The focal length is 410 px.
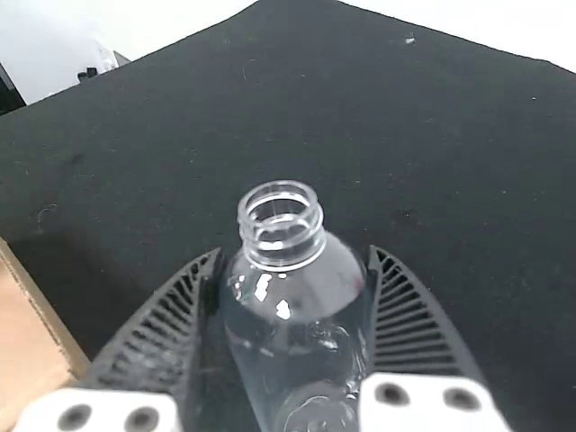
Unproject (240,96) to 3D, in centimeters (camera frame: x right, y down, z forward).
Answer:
(-3.3, -9.0, 32.3)

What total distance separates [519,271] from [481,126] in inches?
4.40

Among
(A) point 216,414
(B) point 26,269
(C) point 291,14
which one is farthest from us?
(C) point 291,14

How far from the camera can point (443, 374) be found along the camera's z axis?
0.085 m

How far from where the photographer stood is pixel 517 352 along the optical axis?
0.551 ft

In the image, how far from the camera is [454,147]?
255mm

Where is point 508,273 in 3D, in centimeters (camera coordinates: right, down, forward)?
(10.6, 2.9, 19.3)

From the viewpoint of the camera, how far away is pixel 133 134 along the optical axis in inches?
12.12

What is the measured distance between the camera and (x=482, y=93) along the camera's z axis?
28.8 cm

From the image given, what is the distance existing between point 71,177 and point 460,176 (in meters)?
0.253

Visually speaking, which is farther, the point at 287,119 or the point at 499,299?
the point at 287,119

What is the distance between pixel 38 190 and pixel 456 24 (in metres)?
0.372

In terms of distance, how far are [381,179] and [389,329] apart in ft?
0.518

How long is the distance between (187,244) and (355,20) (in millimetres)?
281

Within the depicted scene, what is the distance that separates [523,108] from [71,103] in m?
0.348

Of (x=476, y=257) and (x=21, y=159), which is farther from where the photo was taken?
(x=21, y=159)

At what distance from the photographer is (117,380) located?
8.3 centimetres

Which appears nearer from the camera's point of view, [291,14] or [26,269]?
[26,269]

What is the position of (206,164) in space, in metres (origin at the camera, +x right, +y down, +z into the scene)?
(-0.051, -0.031, 0.274)

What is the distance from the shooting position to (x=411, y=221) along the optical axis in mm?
220

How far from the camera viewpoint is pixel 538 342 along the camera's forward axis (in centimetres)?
16.9

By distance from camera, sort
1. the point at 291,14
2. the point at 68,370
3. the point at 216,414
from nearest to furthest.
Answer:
the point at 68,370, the point at 216,414, the point at 291,14

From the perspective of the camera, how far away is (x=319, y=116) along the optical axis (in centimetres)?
29.3
